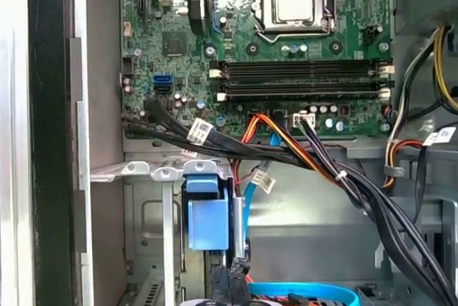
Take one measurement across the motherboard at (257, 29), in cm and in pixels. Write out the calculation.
True size ≈ 24.5 cm
Opposite edges: (123, 29), (391, 29)
Apparent size = 391 − 123 = 268 px
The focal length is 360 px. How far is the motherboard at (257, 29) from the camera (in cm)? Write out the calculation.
Distance from the camera = focal length × true size / apparent size = 360 × 24.5 / 268 = 32.9 cm
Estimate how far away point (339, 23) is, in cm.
32.3
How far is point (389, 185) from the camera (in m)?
0.294
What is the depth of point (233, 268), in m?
0.174
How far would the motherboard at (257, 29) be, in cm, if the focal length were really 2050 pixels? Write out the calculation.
Distance from the camera = focal length × true size / apparent size = 2050 × 24.5 / 268 = 187.4 cm
